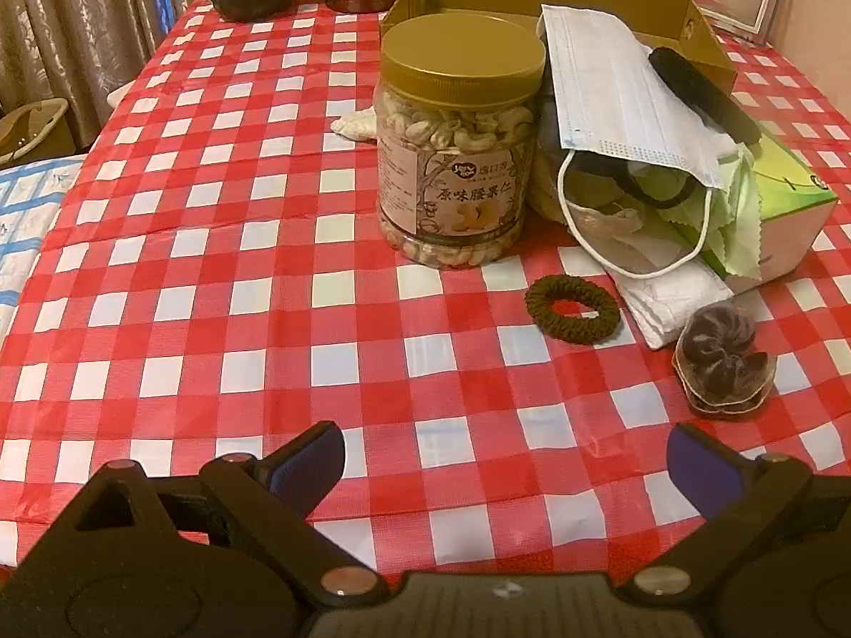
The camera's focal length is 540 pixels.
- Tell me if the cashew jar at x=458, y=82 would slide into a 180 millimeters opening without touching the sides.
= yes
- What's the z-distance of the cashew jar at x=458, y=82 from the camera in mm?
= 247
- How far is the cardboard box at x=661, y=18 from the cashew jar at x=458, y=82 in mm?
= 475
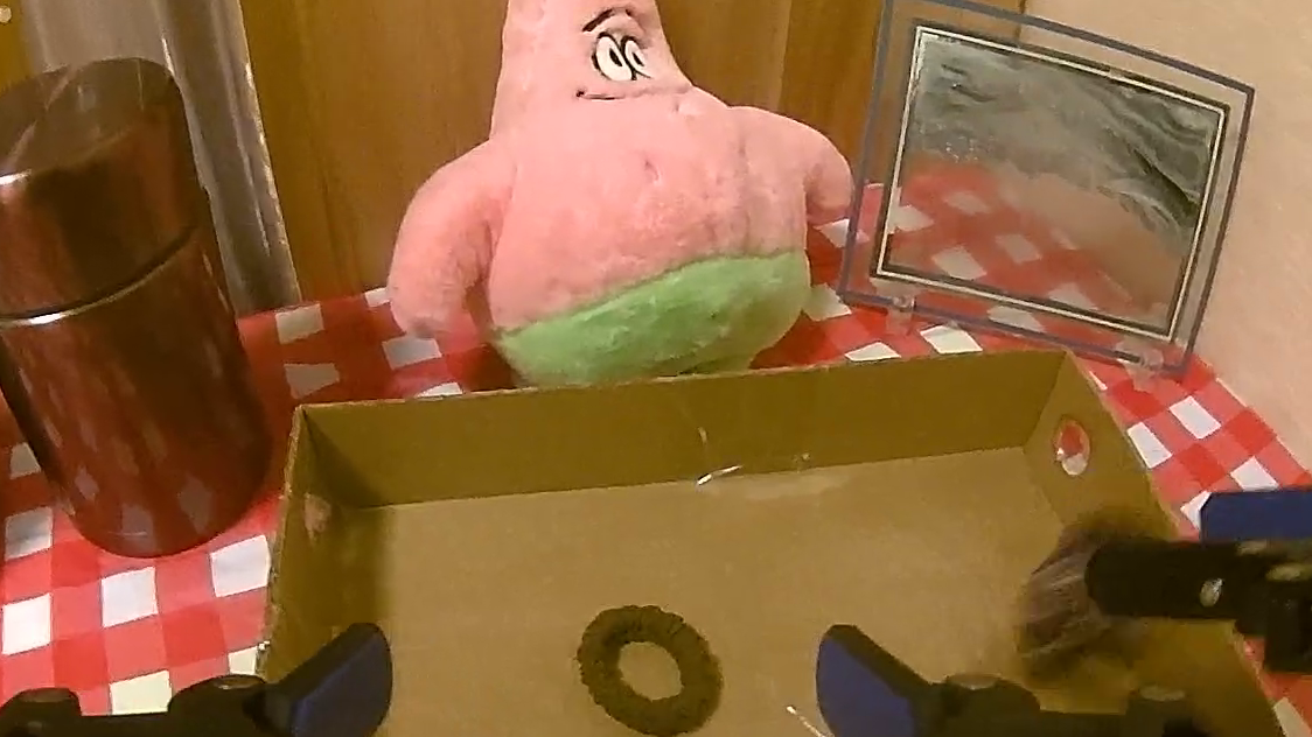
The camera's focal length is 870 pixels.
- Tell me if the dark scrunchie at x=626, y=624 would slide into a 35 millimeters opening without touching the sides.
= no
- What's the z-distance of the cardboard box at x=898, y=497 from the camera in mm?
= 375
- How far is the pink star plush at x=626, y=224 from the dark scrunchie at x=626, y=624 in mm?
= 155
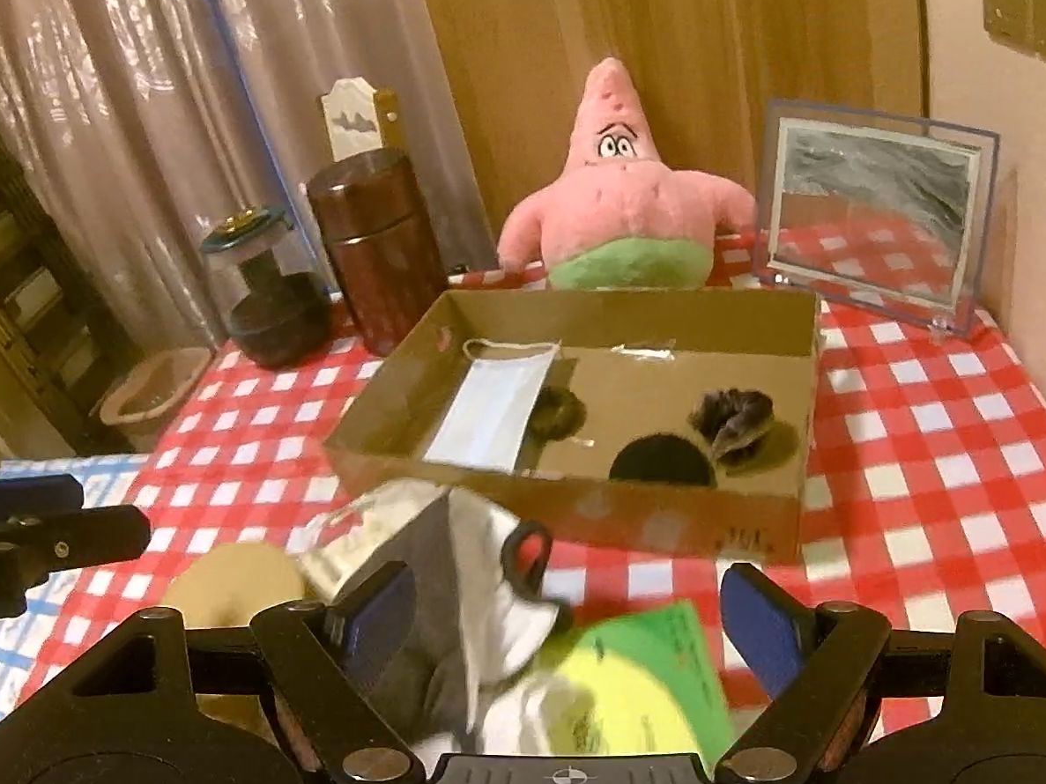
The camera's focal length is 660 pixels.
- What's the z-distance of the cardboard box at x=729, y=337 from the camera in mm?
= 529
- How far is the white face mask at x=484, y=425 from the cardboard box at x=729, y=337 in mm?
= 212
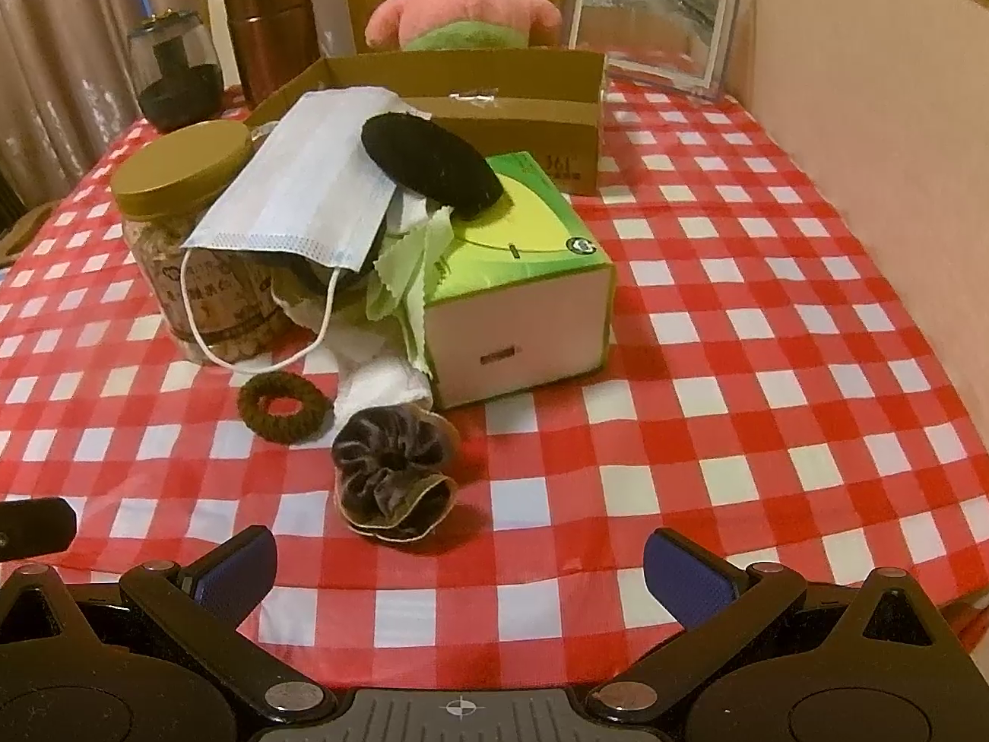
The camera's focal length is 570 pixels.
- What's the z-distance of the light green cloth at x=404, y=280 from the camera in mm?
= 253
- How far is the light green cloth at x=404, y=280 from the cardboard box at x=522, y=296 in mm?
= 54
